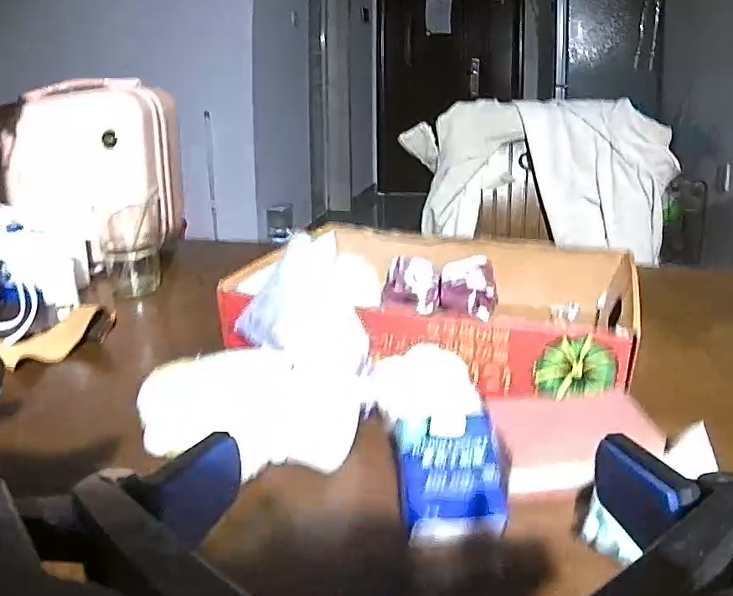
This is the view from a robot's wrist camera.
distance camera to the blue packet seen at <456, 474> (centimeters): 32.8
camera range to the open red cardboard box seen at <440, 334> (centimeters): 45.0
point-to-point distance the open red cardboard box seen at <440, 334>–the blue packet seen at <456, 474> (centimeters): 14.0
